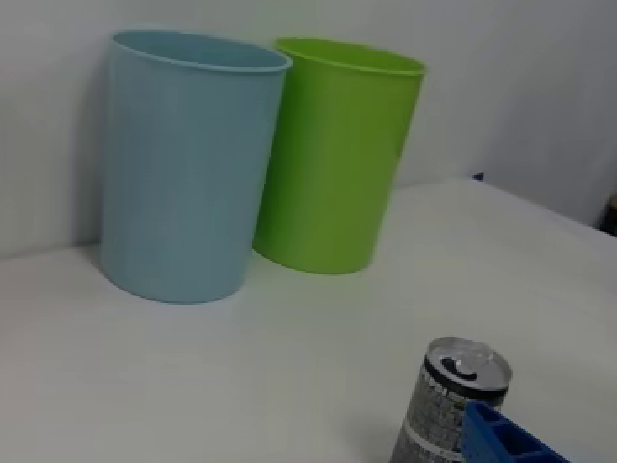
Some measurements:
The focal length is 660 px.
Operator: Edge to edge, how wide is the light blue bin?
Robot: About 137 mm, judging by the image.
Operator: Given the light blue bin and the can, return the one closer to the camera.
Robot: The can is closer to the camera.
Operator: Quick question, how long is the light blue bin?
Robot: close to 249 mm
